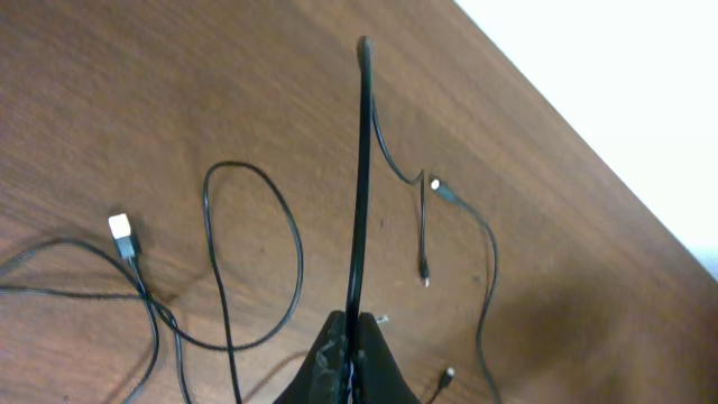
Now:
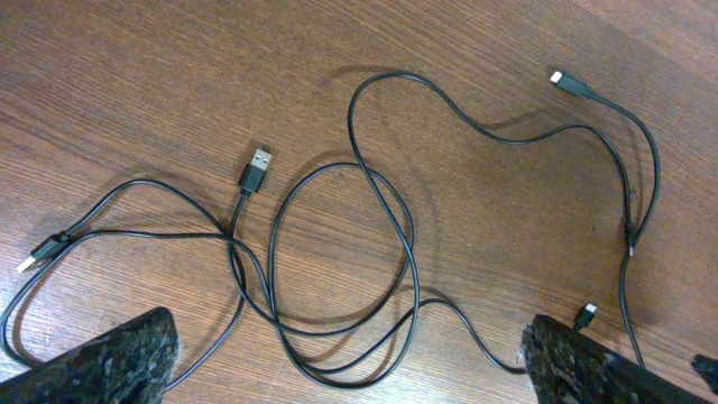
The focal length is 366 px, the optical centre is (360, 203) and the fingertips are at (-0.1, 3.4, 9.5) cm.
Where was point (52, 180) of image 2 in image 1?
out of view
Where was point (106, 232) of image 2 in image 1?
[11, 290]
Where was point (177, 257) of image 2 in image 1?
[89, 319]
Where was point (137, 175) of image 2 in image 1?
[61, 234]
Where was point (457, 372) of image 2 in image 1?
out of view
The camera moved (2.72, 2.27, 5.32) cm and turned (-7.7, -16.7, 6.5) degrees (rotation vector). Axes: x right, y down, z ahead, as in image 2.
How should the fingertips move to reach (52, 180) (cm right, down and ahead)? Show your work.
Same point in image 1: out of view, so can't triangulate
Depth by eye ~ 23.7 cm
Right of the camera ~ -20.3 cm
Down from the camera ~ -1.5 cm
Offset = (right, down, depth) - fingertips = (-20.3, -1.5, 23.7) - (-0.1, 3.4, 9.5) = (-20.2, -4.9, 14.2) cm
Between the fingers? no
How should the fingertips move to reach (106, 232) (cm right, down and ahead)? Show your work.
Same point in image 1: (11, 290)
Lens distortion: small
With the camera's turn undone = (11, 290) rotated by (7.7, 16.7, -6.5) degrees = (186, 254)
Shift in x = 186 - 106 = 80 px
Pixels from centre = 186 - 360 = -174 px
Depth = (focal length * move right - pixels from centre * move ahead) / shift = (366 * 2.72 - (-174) * 5.32) / 80 = (995.52 - (-925.68)) / 80 = 1921.2 / 80 = 24.0 cm
Right of the camera ~ -16.9 cm
Down from the camera ~ 2.0 cm
Offset = (right, down, depth) - fingertips = (-16.9, 2.0, 24.0) - (-0.1, 3.4, 9.5) = (-16.8, -1.4, 14.5) cm
Between the fingers? no
